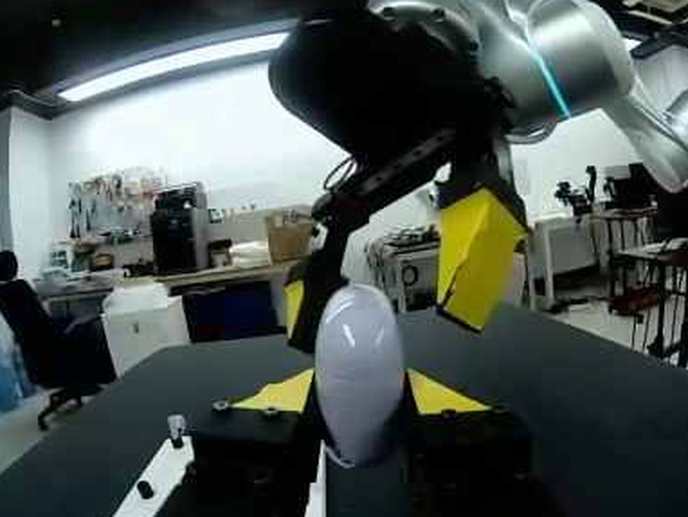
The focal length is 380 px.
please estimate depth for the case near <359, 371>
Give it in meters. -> About 0.093 meters from the camera.
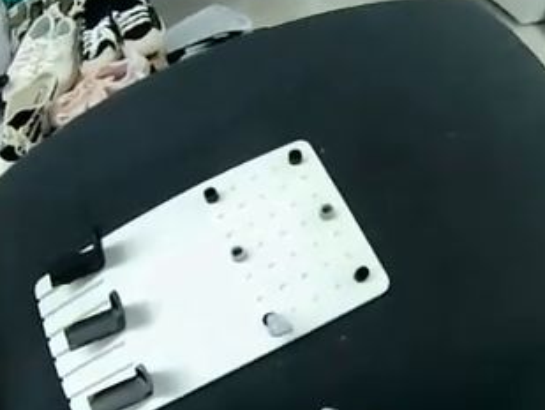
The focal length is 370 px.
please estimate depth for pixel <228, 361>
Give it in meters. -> About 0.270 meters from the camera.
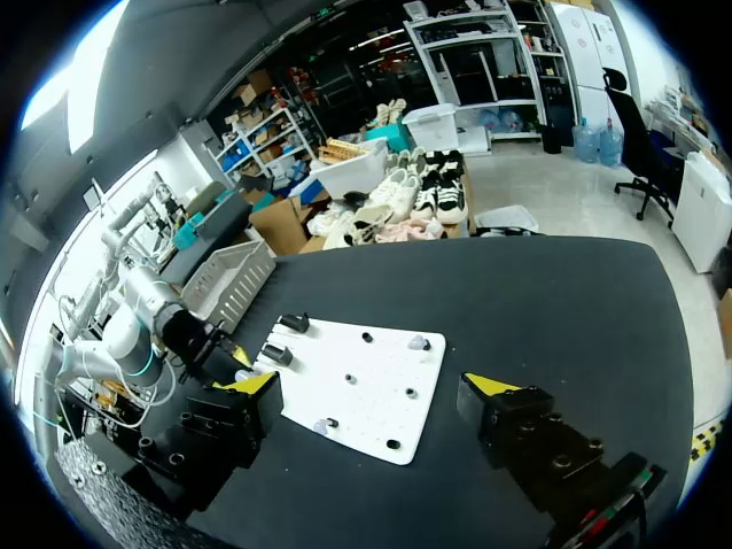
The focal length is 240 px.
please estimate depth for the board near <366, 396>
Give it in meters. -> About 0.257 meters from the camera.
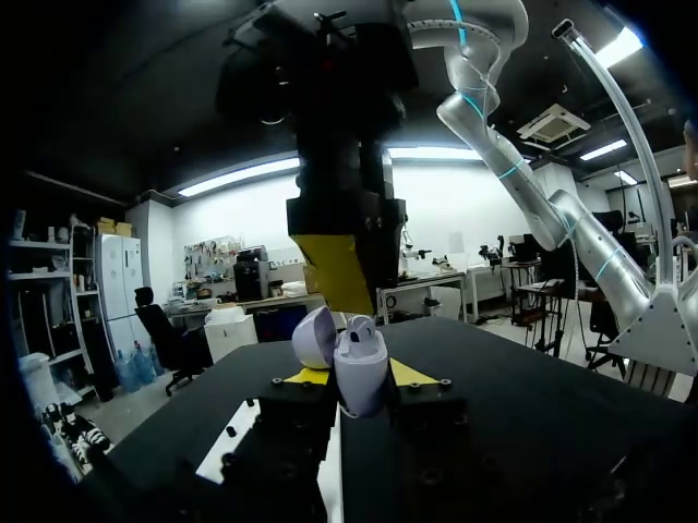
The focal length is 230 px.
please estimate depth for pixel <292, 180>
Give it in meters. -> About 3.117 meters from the camera.
